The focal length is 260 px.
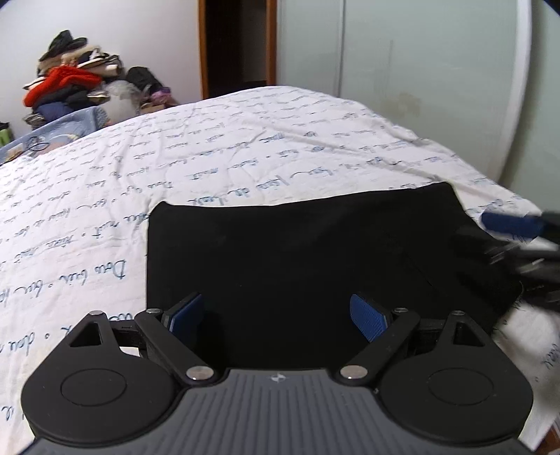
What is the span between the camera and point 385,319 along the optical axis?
9.8 centimetres

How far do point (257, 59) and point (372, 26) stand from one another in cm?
296.7

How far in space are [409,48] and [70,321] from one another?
3.156ft

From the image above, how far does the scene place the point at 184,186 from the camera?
30.8 cm

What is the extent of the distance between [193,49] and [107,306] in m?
2.67

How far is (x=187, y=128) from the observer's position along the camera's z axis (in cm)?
48.3

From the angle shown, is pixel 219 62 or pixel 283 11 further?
pixel 219 62

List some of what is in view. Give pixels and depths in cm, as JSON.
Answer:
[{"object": "black pants", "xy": [308, 252], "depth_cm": 19.3}, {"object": "white bed sheet", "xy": [175, 153], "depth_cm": 38.7}, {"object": "dark doorway", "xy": [237, 44], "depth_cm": 279.7}]

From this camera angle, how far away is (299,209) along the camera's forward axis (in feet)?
0.74

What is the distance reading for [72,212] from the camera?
0.27 m

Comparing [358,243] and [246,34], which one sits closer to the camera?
[358,243]

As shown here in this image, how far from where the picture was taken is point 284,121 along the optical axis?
475 mm

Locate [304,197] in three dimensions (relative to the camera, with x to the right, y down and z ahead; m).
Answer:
(0.029, -0.037, 0.285)

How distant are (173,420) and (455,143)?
793mm

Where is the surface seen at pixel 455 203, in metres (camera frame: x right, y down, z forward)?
(0.194, -0.031, 0.239)

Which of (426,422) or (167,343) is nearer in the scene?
(426,422)

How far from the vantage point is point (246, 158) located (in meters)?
0.36

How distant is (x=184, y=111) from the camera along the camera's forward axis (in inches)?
23.18
